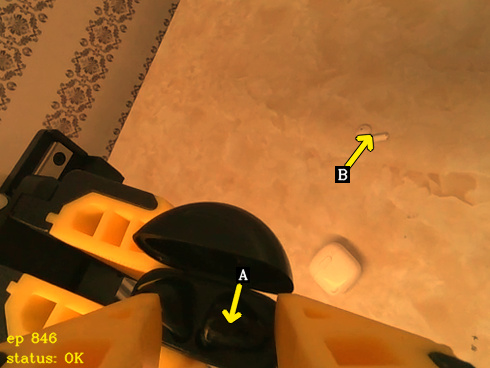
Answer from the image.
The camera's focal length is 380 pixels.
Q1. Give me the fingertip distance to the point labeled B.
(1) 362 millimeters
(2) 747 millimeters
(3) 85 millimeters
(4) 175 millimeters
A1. 1

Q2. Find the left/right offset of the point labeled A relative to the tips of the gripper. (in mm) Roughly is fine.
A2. 3 millimeters to the right.

